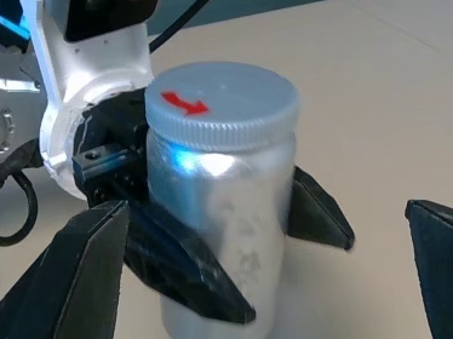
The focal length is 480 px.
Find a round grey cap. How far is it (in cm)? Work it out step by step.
Location: (222, 105)
Endpoints: (145, 106), (298, 106)
Apparent size = 298 - 145 = 153 px
Real size ~ 5.2 cm
Depth = focal length * real size / apparent size = 480 * 5.2 / 153 = 16.3 cm
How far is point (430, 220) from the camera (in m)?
0.113
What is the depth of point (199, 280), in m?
0.165
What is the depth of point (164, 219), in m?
0.176
